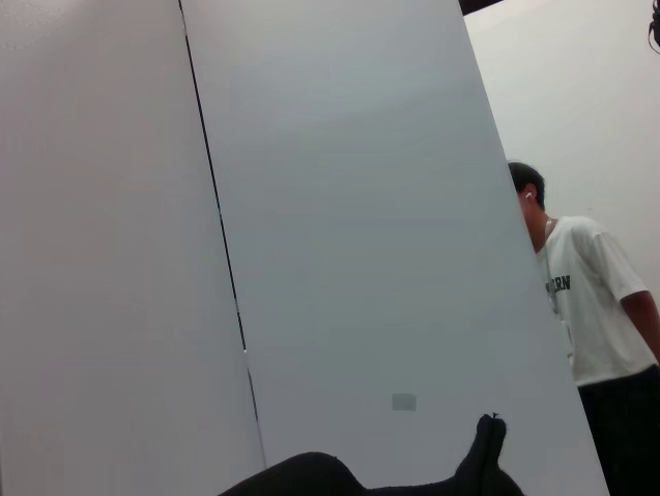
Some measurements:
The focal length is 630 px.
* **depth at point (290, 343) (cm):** 86.2
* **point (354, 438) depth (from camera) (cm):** 82.2
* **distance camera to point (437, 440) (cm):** 80.6
